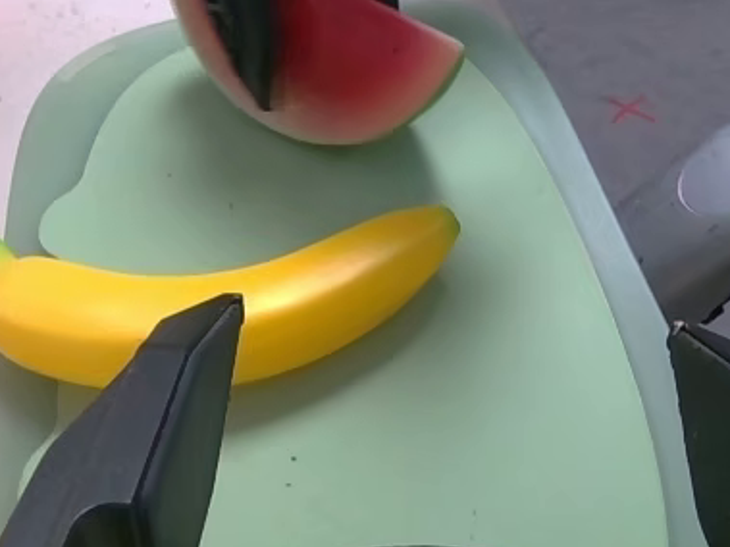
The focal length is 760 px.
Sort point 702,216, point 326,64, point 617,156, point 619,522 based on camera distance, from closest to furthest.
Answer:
point 619,522 < point 326,64 < point 702,216 < point 617,156

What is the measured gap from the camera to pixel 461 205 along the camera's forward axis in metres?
0.275

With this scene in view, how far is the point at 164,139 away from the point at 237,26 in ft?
0.188

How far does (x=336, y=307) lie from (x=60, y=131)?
15.6cm

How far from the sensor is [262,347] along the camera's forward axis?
8.35 inches

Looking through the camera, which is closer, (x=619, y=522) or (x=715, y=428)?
(x=715, y=428)

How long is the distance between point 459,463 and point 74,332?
112mm

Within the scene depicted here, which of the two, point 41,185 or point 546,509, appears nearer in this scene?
point 546,509

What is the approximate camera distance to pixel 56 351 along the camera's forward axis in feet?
0.681

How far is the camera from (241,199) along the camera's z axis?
0.926ft

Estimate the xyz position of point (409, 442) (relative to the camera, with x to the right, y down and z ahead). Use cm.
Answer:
(1.3, 4.9, 21.9)

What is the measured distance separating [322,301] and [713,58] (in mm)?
1503

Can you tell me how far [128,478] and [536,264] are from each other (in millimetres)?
194

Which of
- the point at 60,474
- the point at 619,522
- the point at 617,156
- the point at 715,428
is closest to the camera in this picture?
the point at 60,474

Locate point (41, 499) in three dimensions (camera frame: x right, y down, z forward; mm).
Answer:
(-33, 23, 78)

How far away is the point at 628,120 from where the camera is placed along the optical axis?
4.597 ft

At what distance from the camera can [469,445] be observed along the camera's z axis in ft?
0.712

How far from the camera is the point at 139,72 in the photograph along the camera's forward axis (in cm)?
32.6

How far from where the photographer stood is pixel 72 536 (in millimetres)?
74

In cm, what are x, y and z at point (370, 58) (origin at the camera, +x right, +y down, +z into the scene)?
(0.2, -7.2, 25.9)

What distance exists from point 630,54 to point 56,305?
4.920 feet

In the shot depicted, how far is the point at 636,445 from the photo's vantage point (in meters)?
0.212

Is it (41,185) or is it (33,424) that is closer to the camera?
(33,424)
